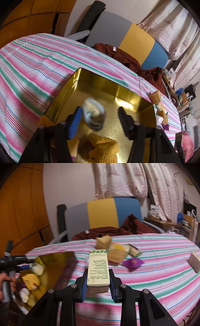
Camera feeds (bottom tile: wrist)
Prompt: Which is closer: the point at (155, 221), the carton near (98, 269)?
Response: carton near (98, 269)

Prompt: Need depth of the point at (96, 255) from the camera. Answer in inches.
Response: 5.3

Prompt: Work out how far the point at (96, 255) is from the carton near (98, 269). Answer in inches.
Response: 1.3

Prompt: How far is the point at (99, 216) from me, looking through this camera? Answer in inches.
Response: 37.5

Prompt: Not the pixel distance, the real one: how far is the point at (155, 221) from the point at (97, 309)? Answer in inches.
Response: 48.1

Prompt: The point at (97, 309) is how far from the camera? Answer in inches.
Response: 5.6

Prompt: Looking at this photo, what's the depth of the point at (93, 231)? Answer in inches.
Response: 38.2

Prompt: need distance the point at (69, 226) to the point at (93, 231)
Answer in inches.
Response: 15.4

